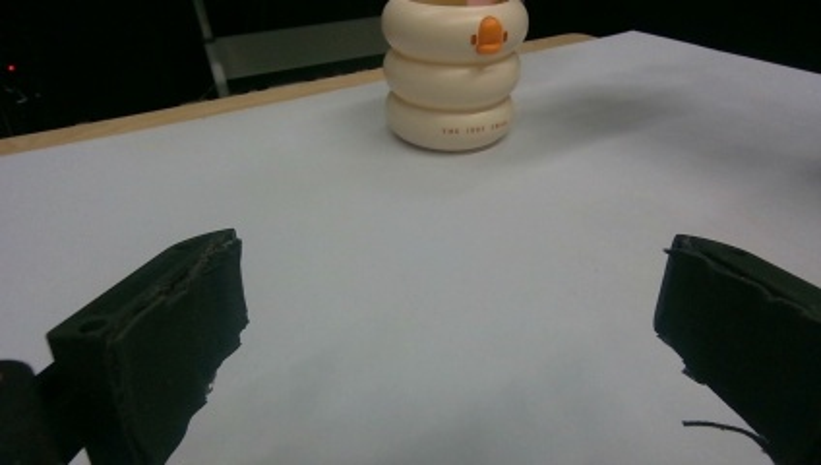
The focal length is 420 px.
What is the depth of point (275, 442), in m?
0.148
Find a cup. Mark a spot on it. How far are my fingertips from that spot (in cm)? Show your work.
Where the fingertips would meet: pixel (448, 257), depth ≈ 11.2 cm
Cup: pixel (456, 74), depth ≈ 27.7 cm
Forward = object depth − fingertip depth = 27.7 − 11.2 = 16.5 cm
Right of the fingertips ≈ 2.1 cm
Down from the fingertips ≈ -11.1 cm
Total distance = √(forward² + right² + down²) = √(16.5² + 2.1² + (-11.1)²) = 20.0 cm
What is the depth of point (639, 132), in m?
0.347
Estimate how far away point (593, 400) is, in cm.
16.1
